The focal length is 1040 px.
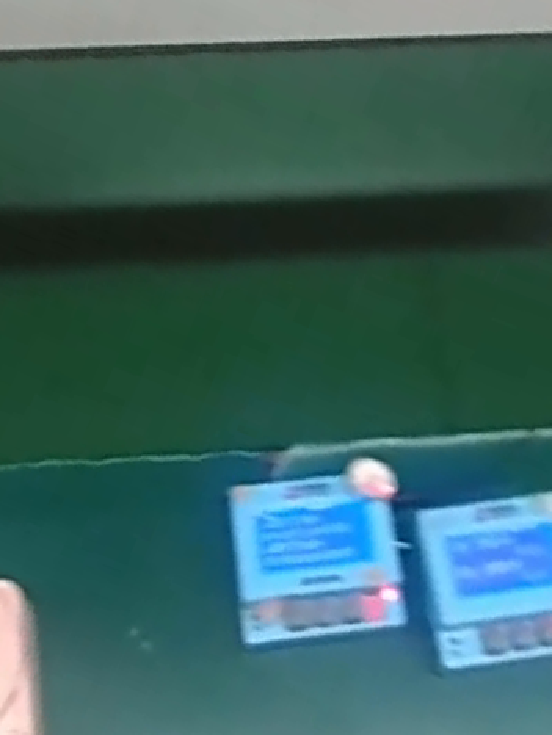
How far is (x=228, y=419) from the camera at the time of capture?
98.4cm

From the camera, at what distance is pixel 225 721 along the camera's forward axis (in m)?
0.659

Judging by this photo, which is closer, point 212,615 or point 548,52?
point 212,615

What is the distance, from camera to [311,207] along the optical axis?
3.074ft

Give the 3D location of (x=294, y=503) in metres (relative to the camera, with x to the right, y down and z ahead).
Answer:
(0.012, 0.089, 0.689)

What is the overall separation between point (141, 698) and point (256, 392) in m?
0.360

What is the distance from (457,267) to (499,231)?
5.0cm

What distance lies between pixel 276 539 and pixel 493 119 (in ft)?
1.622

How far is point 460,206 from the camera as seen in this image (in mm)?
913

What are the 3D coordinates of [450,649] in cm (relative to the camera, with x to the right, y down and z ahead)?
(11.0, 17.7, 66.2)

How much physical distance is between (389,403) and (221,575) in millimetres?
327

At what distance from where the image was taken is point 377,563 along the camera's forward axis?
0.668 metres

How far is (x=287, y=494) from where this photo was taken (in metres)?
0.691

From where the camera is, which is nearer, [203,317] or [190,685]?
[190,685]

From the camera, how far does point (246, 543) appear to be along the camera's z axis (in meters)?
0.677

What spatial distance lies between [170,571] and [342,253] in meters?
0.363

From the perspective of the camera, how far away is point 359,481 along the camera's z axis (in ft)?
2.232

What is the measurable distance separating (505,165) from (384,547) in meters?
0.464

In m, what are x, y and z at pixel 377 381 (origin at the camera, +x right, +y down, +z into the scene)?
(0.094, 0.013, 0.963)

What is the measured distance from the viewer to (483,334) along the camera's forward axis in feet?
3.039

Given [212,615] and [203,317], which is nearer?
[212,615]
